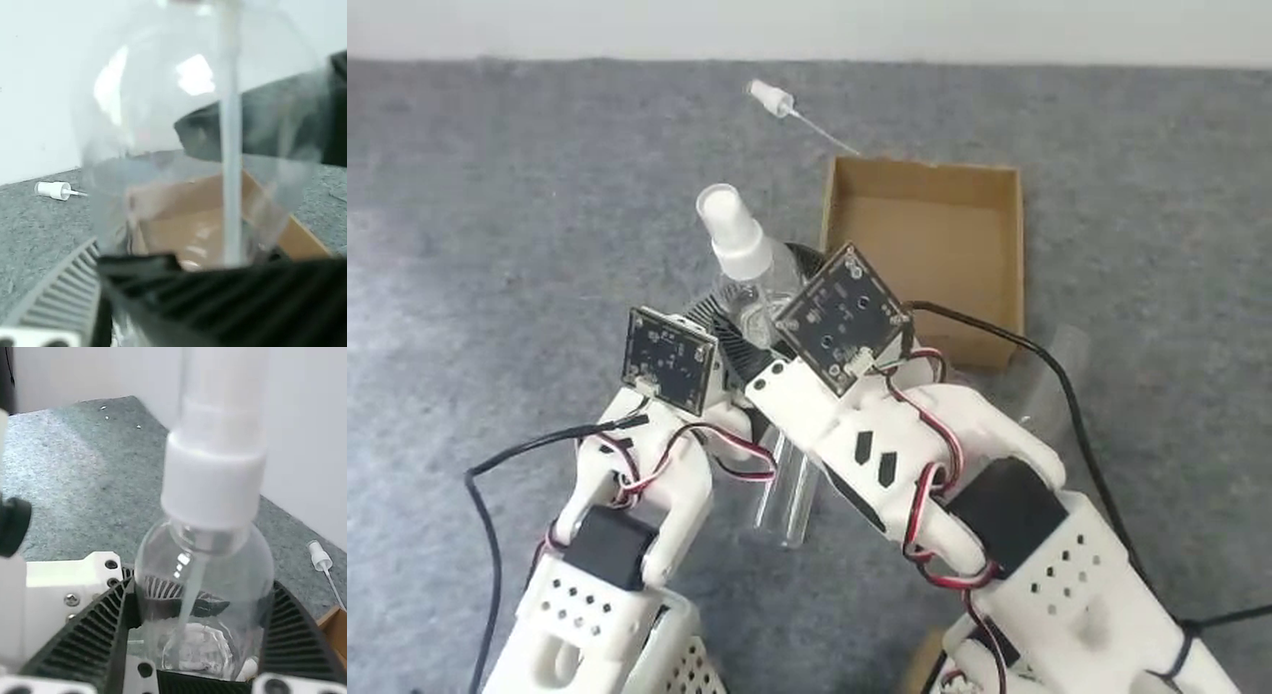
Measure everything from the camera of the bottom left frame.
Find the depth of pixel 314,652. Give it in cm. Just the number.
8.2
Report the point-to-point distance between pixel 102,622 and pixel 205,609. Give it in cm. Just the number.
3.1
Let me know the depth of pixel 295,421. Give it in cm. Just the number.
47.6
How far off is pixel 102,622 from whoever took this picture? Give it in cm. Just the number.
9.8
which one is more distant pixel 165,369 or pixel 321,435
pixel 165,369
